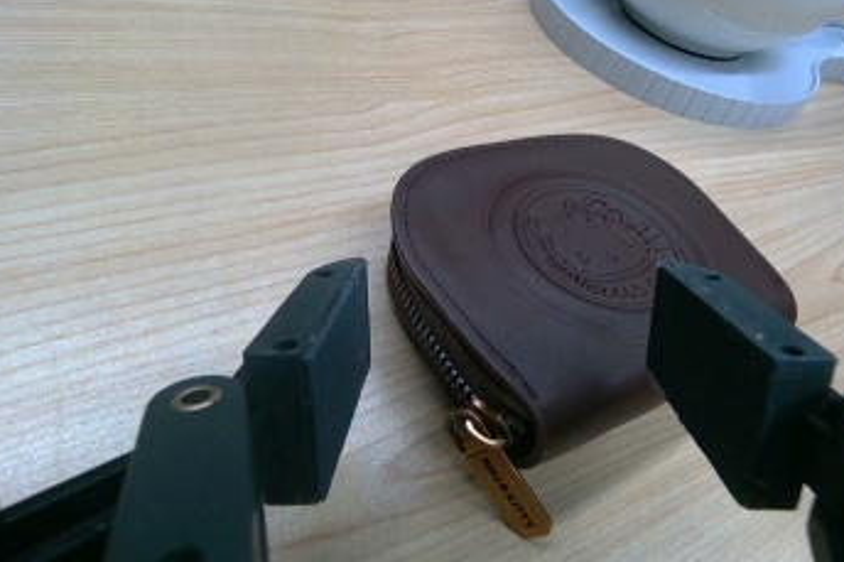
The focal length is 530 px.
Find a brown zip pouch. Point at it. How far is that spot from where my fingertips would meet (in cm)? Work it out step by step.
Where the fingertips would meet: pixel (504, 303), depth ≈ 11.4 cm
Brown zip pouch: pixel (540, 222), depth ≈ 14.3 cm
Ahead = object depth − fingertip depth = 14.3 − 11.4 = 2.9 cm
Right of the fingertips ≈ 1.2 cm
Down from the fingertips ≈ -2.0 cm
Distance = √(ahead² + right² + down²) = √(2.9² + 1.2² + (-2.0)²) = 3.7 cm
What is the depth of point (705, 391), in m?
0.08
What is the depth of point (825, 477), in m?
0.07
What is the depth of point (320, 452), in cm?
7.2
